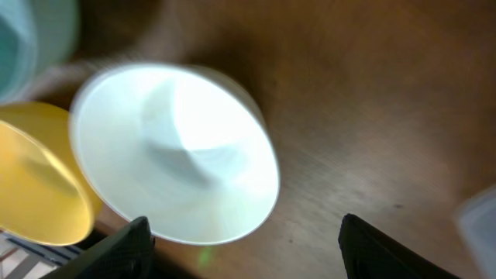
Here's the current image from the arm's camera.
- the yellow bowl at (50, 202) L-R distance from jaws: 185mm to the left
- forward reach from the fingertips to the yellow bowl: 112mm
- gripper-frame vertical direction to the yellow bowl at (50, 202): down
